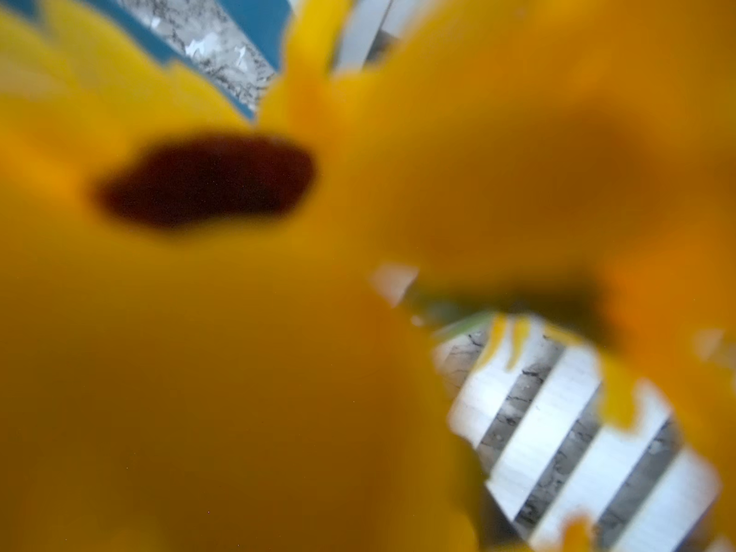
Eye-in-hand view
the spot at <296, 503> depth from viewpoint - 62 mm
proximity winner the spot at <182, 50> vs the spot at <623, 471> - the spot at <623, 471>
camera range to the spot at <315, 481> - 64 mm
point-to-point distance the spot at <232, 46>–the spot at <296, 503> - 192 mm
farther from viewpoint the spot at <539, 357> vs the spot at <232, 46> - the spot at <232, 46>
